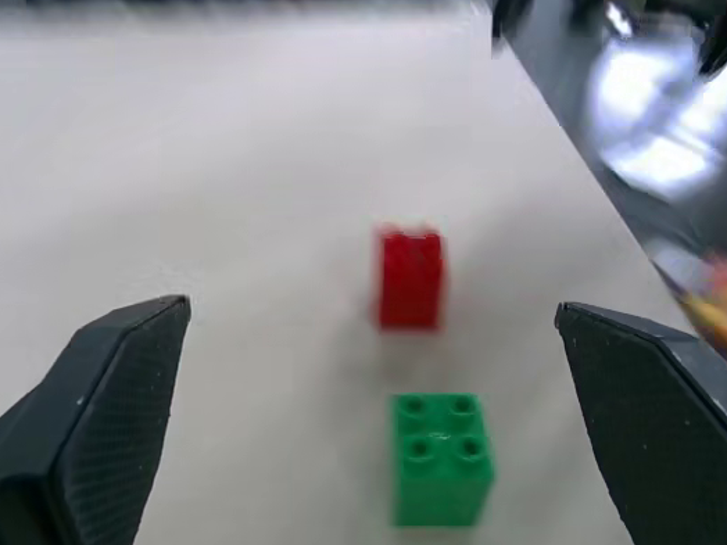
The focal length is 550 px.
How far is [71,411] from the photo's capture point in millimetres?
60

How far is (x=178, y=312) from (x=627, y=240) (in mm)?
303

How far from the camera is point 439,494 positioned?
17.7 centimetres

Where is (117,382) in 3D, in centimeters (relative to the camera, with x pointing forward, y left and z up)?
(6.7, 3.1, -1.4)

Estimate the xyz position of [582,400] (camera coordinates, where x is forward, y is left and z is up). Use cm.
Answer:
(9.6, -3.8, -2.2)

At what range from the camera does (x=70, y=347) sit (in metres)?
0.07

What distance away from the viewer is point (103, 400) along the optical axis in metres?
0.06

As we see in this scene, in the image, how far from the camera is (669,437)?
7.0cm

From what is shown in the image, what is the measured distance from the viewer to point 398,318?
10.50 inches

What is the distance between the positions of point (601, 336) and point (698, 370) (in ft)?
0.06

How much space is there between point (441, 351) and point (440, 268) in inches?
1.52

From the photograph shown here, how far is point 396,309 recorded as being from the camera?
26.5 cm

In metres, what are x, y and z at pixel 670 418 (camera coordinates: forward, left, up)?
(0.070, -0.039, -0.019)

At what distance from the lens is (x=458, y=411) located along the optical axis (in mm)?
190

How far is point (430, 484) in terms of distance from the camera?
0.17 m

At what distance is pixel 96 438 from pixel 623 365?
7.3 cm
